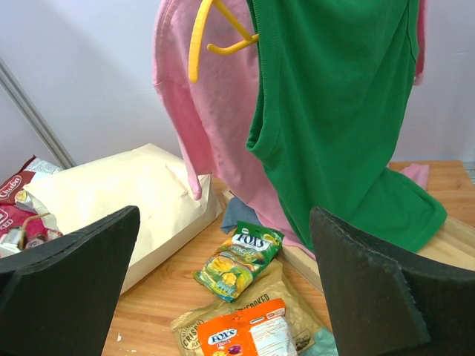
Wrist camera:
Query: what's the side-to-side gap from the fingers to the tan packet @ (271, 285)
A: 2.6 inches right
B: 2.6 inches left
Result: A: 2.6 inches right
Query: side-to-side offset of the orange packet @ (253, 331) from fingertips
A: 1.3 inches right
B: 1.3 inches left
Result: A: 1.3 inches right
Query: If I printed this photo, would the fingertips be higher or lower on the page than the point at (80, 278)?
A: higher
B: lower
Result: A: higher
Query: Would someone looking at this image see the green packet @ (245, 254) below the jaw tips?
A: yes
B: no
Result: A: yes
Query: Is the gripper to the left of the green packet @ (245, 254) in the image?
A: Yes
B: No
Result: A: Yes
